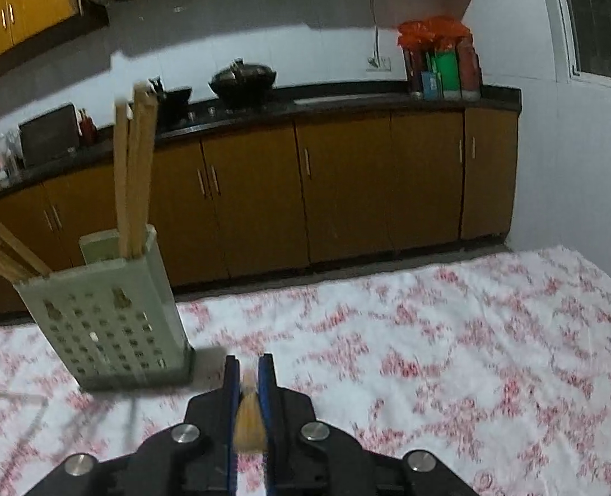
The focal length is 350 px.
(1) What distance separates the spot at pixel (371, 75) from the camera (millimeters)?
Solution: Roughly 1807 millimeters from the viewpoint.
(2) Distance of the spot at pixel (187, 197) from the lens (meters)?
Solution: Around 1.378 meters.
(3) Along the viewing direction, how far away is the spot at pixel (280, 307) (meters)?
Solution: That's 0.402 meters.
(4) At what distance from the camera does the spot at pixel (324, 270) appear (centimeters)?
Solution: 166.8 centimeters, roughly.
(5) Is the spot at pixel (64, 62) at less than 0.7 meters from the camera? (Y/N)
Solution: N
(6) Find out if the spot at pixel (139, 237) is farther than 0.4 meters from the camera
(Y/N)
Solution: N
